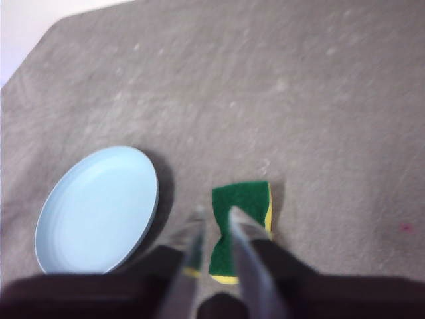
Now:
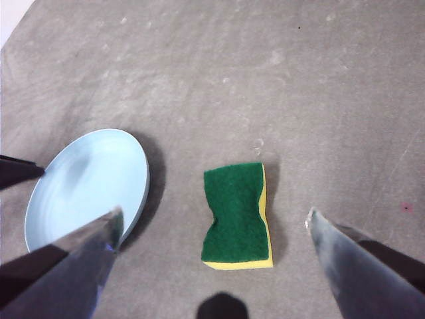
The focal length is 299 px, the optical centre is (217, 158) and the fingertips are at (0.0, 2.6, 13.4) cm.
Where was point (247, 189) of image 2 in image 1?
[254, 207]
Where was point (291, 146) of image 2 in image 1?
[295, 167]
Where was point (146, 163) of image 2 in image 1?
[156, 179]
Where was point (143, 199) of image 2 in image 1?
[152, 214]
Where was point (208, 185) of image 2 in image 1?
[216, 202]
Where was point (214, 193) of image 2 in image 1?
[221, 209]
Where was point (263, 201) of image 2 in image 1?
[269, 218]
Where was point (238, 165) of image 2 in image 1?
[244, 184]
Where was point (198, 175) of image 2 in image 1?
[206, 192]
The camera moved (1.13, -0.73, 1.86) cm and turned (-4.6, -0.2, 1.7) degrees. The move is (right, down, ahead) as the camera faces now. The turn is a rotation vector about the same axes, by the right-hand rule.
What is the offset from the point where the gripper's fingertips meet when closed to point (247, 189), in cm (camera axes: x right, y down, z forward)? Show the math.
In image 1: (254, 207)
Lens distortion: small
With the camera's turn undone = (254, 207) rotated by (4.6, 0.2, -1.7) degrees = (256, 182)
Parallax in x = 256 − 247 = 9 px, too small to triangulate
Depth ≈ 30.2 cm
Right of the camera = (x − centre x) × depth / focal length = (247 − 217) × 30.2 / 299 = 3.0 cm
Down from the camera = (y − centre y) × depth / focal length = (189 − 158) × 30.2 / 299 = 3.1 cm
Offset = (right, down, depth) − fingertips = (3.0, 3.1, 30.2) − (0.0, 2.6, 13.4) = (3.0, 0.5, 16.8) cm
Is that point where the fingertips would close? no
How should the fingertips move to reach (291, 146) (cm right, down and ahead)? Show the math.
In image 1: (295, 167)
Lens distortion: small
With the camera's turn undone = (295, 167) rotated by (4.6, 0.2, -1.7) degrees = (296, 141)
Parallax in x = 296 − 291 = 5 px, too small to triangulate
Depth ≈ 34.0 cm
Right of the camera = (x − centre x) × depth / focal length = (291 − 217) × 34.0 / 299 = 8.4 cm
Down from the camera = (y − centre y) × depth / focal length = (146 − 158) × 34.0 / 299 = -1.4 cm
Offset = (right, down, depth) − fingertips = (8.4, -1.4, 34.0) − (0.0, 2.6, 13.4) = (8.4, -4.0, 20.6) cm
Is that point where the fingertips would close? no
